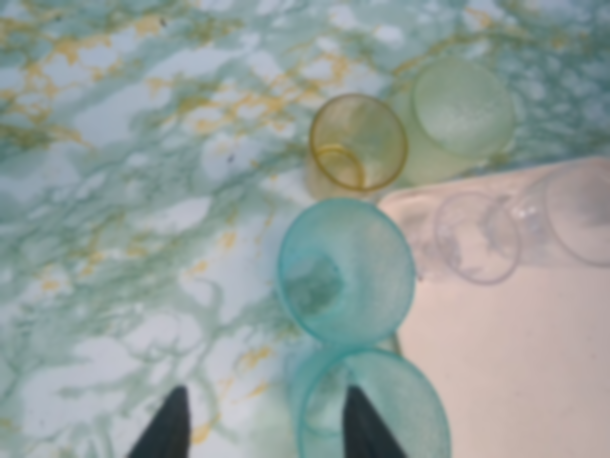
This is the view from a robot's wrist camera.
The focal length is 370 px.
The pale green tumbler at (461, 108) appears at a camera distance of 279 millimetres.
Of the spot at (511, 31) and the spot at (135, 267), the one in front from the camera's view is the spot at (135, 267).
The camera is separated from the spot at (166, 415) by 82 millimetres.
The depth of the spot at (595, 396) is 354 millimetres.
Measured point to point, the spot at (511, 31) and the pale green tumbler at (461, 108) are 225 millimetres apart.
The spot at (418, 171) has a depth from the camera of 314 millimetres.
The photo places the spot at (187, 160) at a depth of 332 millimetres.
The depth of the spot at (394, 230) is 233 millimetres.
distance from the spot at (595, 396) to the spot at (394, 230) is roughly 256 millimetres
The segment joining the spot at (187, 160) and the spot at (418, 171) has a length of 201 millimetres.
